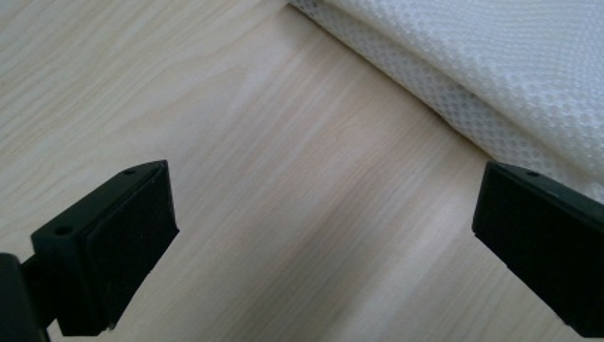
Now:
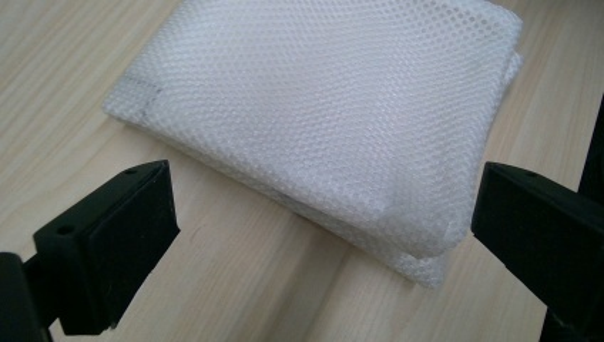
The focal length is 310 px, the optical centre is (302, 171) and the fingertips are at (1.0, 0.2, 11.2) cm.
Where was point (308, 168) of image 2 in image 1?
[495, 60]
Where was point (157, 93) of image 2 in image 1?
out of view
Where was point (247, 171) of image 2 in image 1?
[424, 53]
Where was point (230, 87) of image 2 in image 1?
out of view
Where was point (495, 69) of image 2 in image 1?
out of view
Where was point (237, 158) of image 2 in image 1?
[416, 37]
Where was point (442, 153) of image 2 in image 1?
out of view
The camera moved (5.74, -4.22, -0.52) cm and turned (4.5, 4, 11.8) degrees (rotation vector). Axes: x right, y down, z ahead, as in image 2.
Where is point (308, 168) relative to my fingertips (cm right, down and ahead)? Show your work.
Match in image 1: (495, 60)
Lens distortion: small
Without the rotation = (495, 60) rotated by (-4.5, -4, -11.8) degrees = (439, 58)
Disparity in x = 439 − 308 = 131 px
Pixels from centre = 439 − 302 = 137 px
Depth = (focal length × move right − pixels from centre × move ahead) / disparity = (310 × 5.74 − 137 × (-0.52)) / 131 = (1779.4 − (-71.24)) / 131 = 1850.64 / 131 = 14.1 cm
Right of the camera = (x − centre x) × depth / focal length = (308 − 302) × 14.1 / 310 = 0.3 cm
Down from the camera = (y − centre y) × depth / focal length = (168 − 171) × 14.1 / 310 = -0.1 cm
From the fingertips = (right, down, depth) − fingertips = (0.3, -0.1, 14.1) − (1.0, 0.2, 11.2) = (-0.7, -0.3, 2.9) cm
If I closed now, would that point be between the fingertips? no
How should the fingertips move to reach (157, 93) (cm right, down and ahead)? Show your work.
Match in image 1: out of view, so can't triangulate
Estimated depth ≈ 14.7 cm
Right of the camera = (x − centre x) × depth / focal length = (157 − 302) × 14.7 / 310 = -6.9 cm
Down from the camera = (y − centre y) × depth / focal length = (93 − 171) × 14.7 / 310 = -3.7 cm
From the fingertips = (right, down, depth) − fingertips = (-6.9, -3.7, 14.7) − (1.0, 0.2, 11.2) = (-7.9, -3.9, 3.5) cm
If I closed now, would that point be between the fingertips? no
